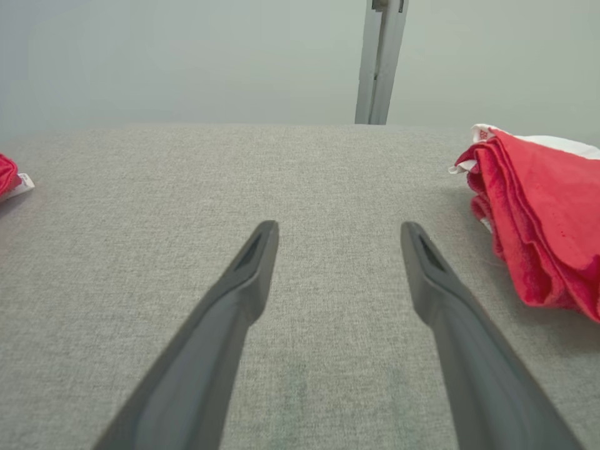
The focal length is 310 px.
> What's the distance from my viewpoint to point 160,270? Answer in cm.
19.9 cm
> Distance from camera: which is greater, point 392,290 or point 253,48?
Point 253,48
> What is the distance between the camera and point 74,80? Answer in cm.
60.5 cm
> Please tell me the depth of point 220,15 as seen from the camera. Answer in cm.
53.8 cm
> Estimate the camera's range to point 286,85. Answer in cm.
61.9 cm
> Point 395,79 — depth? Answer in cm.
61.7 cm
